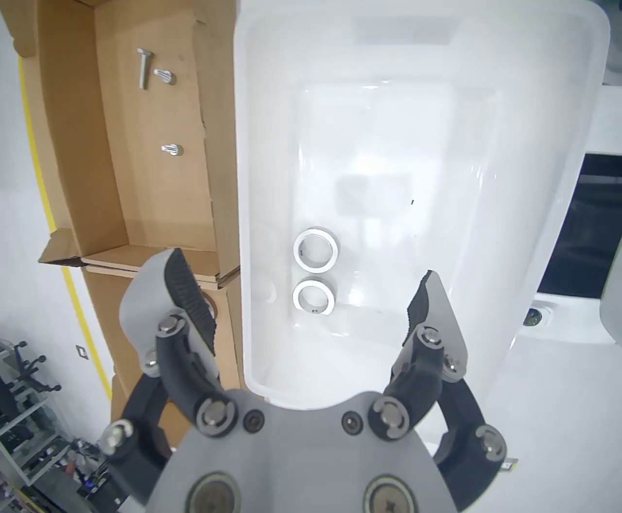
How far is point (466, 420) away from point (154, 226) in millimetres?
370

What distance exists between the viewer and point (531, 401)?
10.05 inches

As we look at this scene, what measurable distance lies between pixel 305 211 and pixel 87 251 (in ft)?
0.955

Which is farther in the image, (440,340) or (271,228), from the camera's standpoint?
(271,228)

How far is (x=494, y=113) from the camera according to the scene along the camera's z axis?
0.597 ft

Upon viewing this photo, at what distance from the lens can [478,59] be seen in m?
0.173

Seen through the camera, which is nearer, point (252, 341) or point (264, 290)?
point (252, 341)

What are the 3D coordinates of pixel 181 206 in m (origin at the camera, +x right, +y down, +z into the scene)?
(-0.155, -0.068, 0.293)

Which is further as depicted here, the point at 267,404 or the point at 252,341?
the point at 252,341

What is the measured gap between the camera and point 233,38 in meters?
0.206

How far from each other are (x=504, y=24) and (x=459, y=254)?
195mm

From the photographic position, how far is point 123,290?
34.4 centimetres

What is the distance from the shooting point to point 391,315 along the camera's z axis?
26.1cm

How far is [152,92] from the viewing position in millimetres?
254

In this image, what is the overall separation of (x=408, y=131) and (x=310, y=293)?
18.9cm

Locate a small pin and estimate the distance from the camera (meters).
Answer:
[172,149], 0.259 meters

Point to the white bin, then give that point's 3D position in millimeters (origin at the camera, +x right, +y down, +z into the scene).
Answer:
(535, 195), at (204, -57, 191)

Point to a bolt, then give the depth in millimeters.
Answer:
(144, 68), 241 millimeters

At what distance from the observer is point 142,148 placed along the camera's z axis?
0.282 m

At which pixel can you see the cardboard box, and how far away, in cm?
(160,205), 30.2 cm

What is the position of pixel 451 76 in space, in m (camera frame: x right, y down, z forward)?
(0.124, -0.153, 0.182)
